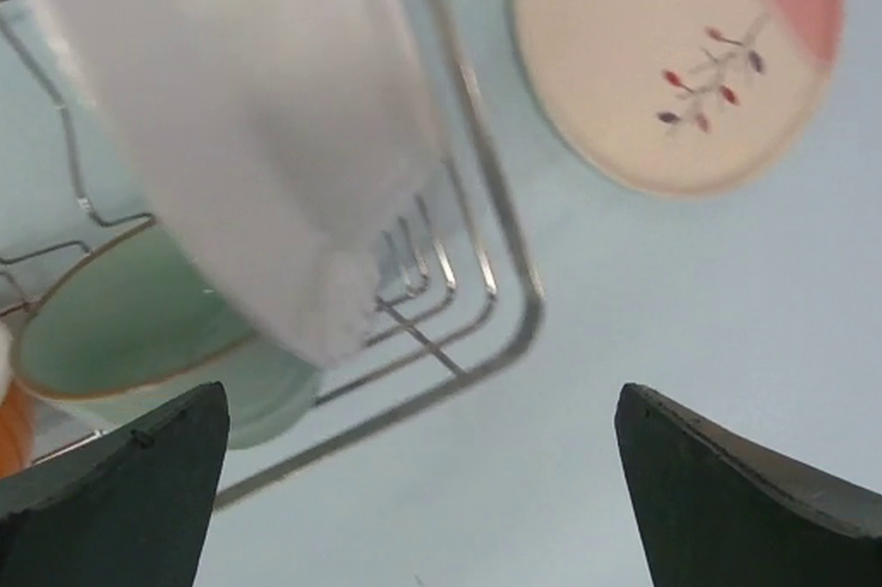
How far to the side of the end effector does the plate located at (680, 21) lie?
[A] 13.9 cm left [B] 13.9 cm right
[B]
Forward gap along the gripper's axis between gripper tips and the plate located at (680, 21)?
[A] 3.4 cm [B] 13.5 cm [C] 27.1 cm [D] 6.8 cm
[C]
